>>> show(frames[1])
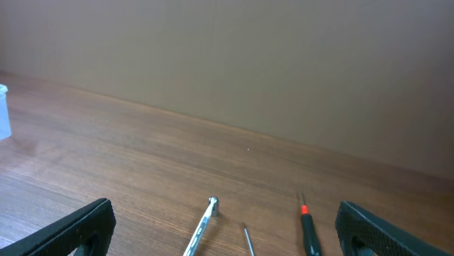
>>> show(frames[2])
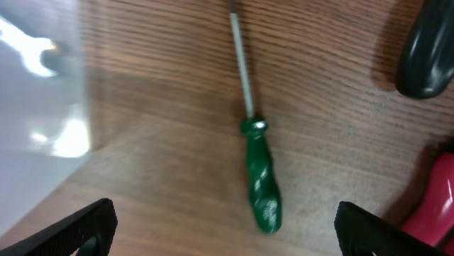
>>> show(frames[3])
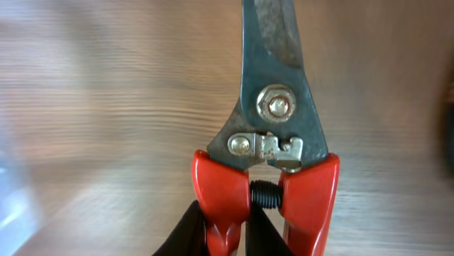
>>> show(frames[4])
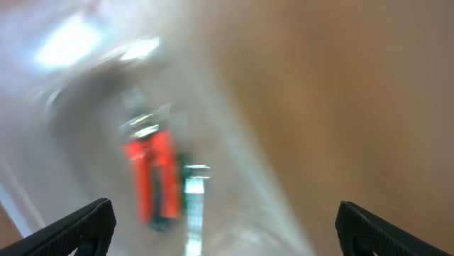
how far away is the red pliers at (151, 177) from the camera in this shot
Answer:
29.0 cm
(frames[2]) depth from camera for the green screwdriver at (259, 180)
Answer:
12.8 cm
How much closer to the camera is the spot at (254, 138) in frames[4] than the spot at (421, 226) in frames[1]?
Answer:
6.5 cm
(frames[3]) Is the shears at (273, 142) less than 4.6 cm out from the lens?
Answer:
No
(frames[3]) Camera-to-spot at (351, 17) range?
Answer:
15.1 cm
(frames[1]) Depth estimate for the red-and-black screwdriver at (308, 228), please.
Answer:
33.4 cm
